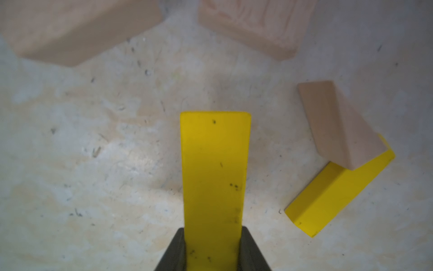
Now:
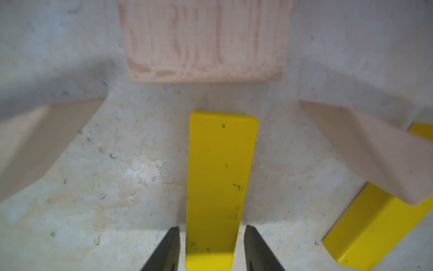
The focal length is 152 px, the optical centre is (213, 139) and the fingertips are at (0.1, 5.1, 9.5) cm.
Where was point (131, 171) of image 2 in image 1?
[157, 93]
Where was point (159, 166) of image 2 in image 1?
[182, 97]
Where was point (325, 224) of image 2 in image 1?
[290, 195]
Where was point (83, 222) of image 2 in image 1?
[91, 127]
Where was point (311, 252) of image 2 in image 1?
[274, 219]
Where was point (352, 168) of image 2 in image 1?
[318, 149]
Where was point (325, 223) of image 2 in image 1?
[290, 194]
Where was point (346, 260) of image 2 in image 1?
[300, 222]
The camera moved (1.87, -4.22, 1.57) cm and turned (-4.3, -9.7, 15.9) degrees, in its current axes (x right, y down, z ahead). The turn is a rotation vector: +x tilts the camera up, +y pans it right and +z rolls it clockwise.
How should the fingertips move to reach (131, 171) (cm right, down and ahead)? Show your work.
Same point in image 1: (157, 93)
Lens distortion: small
Without the rotation = (157, 93) rotated by (4.3, 9.7, -15.9) degrees = (172, 96)
Shift in y = 96 - 171 = -75 px
Pixels from centre = 96 - 139 = -43 px
Depth = (focal length * move down - pixels from centre * move ahead) / shift = (152 * (-4.22) - (-43) * 1.57) / (-75) = (-641.44 - (-67.51)) / (-75) = -573.93 / (-75) = 7.7 cm
Right of the camera = (x - centre x) * depth / focal length = (131 - 213) * 7.7 / 152 = -4.2 cm
Down from the camera = (y - centre y) * depth / focal length = (171 - 139) * 7.7 / 152 = 1.6 cm
From the fingertips = (right, down, depth) - fingertips = (-4.2, 1.6, 7.7) - (0.1, 5.1, 9.5) = (-4.3, -3.5, -1.8) cm
Between the fingers? no
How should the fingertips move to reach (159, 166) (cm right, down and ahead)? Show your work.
Same point in image 1: (182, 97)
Lens distortion: small
Without the rotation = (182, 97) rotated by (4.3, 9.7, -15.9) degrees = (196, 92)
Shift in y = 92 - 166 = -74 px
Pixels from centre = 92 - 139 = -47 px
Depth = (focal length * move down - pixels from centre * move ahead) / shift = (152 * (-4.22) - (-47) * 1.57) / (-74) = (-641.44 - (-73.79)) / (-74) = -567.65 / (-74) = 7.7 cm
Right of the camera ≈ -2.7 cm
Down from the camera ≈ 1.2 cm
From the fingertips = (right, down, depth) - fingertips = (-2.7, 1.2, 7.7) - (0.1, 5.1, 9.5) = (-2.8, -3.9, -1.8) cm
Between the fingers? no
